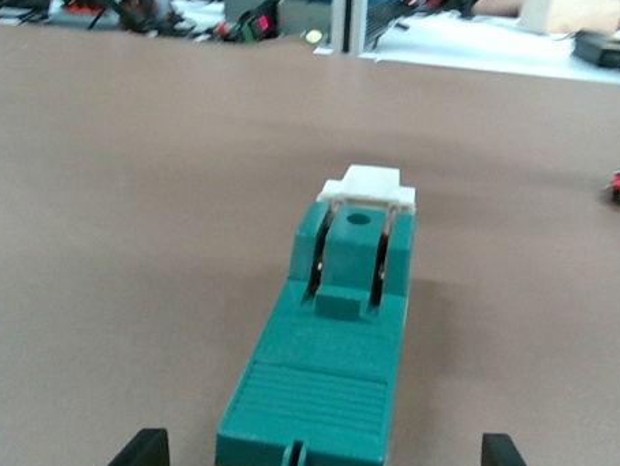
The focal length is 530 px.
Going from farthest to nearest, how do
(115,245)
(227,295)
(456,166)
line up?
1. (456,166)
2. (115,245)
3. (227,295)

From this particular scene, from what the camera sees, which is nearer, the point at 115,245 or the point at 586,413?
the point at 586,413

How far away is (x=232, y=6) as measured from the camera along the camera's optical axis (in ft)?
2.931

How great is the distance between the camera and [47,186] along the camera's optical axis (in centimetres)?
32.2

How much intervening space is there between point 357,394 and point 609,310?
0.151 metres

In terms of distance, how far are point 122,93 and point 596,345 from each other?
17.40 inches

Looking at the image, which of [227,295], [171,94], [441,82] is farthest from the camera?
[441,82]

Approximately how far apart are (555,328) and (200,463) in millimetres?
153

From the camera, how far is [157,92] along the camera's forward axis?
505mm

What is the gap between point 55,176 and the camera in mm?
334

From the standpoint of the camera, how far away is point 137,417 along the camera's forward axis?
0.567 feet

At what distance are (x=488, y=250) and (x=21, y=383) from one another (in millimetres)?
215

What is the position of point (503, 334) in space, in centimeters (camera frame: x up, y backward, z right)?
(-4.2, -21.3, 8.1)

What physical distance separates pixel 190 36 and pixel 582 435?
74.6 cm

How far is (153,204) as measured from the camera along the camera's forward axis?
0.306 metres

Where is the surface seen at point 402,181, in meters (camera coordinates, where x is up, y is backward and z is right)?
(0.034, -0.350, 0.062)

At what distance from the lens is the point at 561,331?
8.45 inches

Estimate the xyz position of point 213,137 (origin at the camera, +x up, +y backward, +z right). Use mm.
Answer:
(71, -408, -71)

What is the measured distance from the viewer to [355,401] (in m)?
0.140

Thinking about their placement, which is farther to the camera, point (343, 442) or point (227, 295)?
point (227, 295)

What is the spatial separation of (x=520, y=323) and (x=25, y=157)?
12.48 inches

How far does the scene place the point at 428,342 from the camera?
0.682 ft
